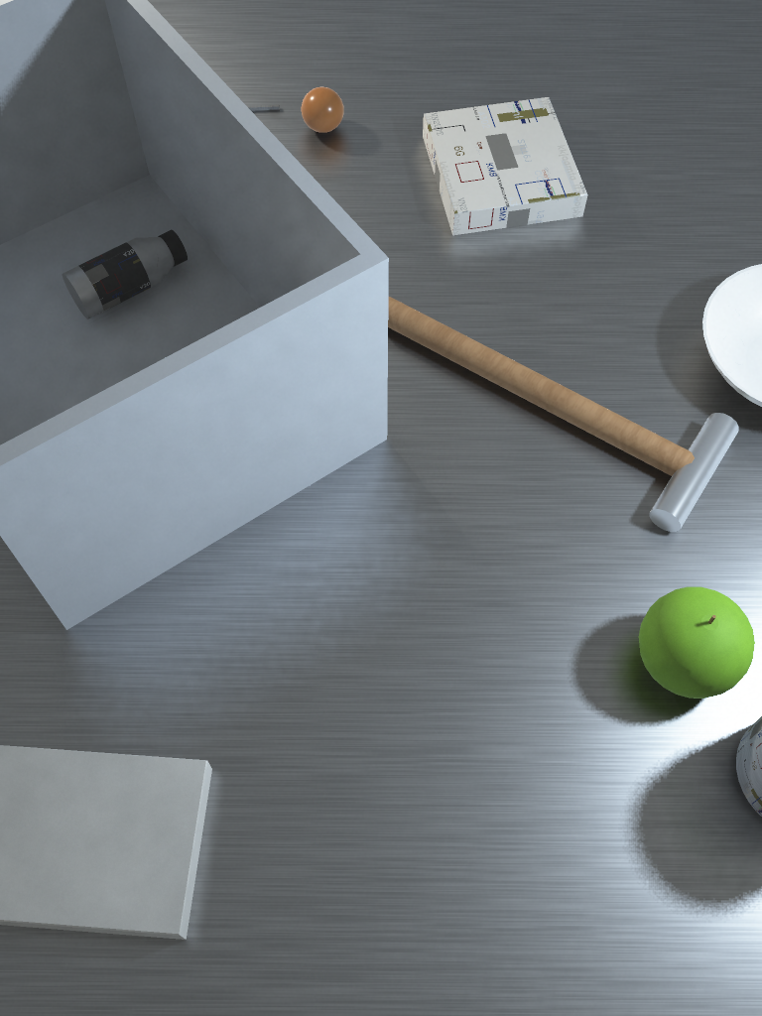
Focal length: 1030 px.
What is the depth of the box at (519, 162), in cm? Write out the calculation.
Physical size: about 13.3 cm
Edges: (434, 175), (572, 155)
Apparent size = sqrt((572 - 434)^2 + (175 - 155)^2) = 139 px
Distance from the camera = focal length * physical size / apparent size = 1030 * 13.3 / 139 = 98.6 cm
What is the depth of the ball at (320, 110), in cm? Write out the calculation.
Physical size: about 4.0 cm
Edges: (302, 110), (342, 110)
Apparent size = 342 - 302 = 40 px
Distance from the camera = focal length * physical size / apparent size = 1030 * 4.0 / 40 = 103.0 cm
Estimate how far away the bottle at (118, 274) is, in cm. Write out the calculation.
Physical size: about 10.8 cm
Edges: (73, 297), (181, 243)
Apparent size = sqrt((181 - 73)^2 + (297 - 243)^2) = 121 px
Distance from the camera = focal length * physical size / apparent size = 1030 * 10.8 / 121 = 91.9 cm
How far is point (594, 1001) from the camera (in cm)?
66.2
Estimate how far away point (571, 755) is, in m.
0.739
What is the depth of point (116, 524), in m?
0.718
